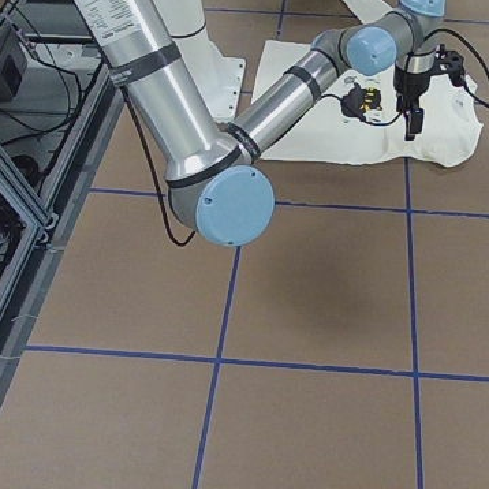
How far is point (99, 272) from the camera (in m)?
1.130
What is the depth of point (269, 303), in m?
1.090
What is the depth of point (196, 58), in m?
1.336
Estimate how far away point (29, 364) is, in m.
1.013
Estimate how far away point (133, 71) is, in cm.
62.3
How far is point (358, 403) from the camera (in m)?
0.973
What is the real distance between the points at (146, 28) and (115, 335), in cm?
67.9
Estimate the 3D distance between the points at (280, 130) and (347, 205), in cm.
39.1
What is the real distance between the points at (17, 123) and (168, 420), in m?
2.049
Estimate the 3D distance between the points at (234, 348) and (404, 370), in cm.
34.8
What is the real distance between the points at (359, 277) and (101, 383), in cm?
57.0
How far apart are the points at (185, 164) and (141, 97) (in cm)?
10.0
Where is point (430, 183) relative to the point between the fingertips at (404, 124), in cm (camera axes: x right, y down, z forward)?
9.4, 12.0, 15.7
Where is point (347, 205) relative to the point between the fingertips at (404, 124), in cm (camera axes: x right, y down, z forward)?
-12.1, 17.7, 11.5
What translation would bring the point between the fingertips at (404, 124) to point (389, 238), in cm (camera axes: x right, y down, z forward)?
-2.4, 25.6, 6.5
